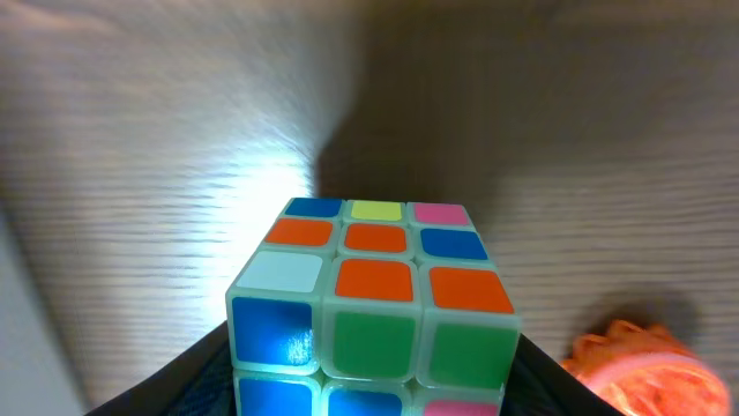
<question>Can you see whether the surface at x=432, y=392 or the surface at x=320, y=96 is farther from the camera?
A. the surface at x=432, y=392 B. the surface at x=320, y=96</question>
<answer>B.</answer>
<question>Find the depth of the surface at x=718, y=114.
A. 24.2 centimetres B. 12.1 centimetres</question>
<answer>B.</answer>
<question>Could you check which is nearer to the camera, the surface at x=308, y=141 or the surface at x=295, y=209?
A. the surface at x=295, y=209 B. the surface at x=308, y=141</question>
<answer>A.</answer>
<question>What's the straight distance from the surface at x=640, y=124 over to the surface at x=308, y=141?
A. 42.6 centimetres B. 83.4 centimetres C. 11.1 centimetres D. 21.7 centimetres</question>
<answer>C.</answer>
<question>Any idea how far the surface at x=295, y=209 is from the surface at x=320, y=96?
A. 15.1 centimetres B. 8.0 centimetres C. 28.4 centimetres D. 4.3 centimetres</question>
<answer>D.</answer>
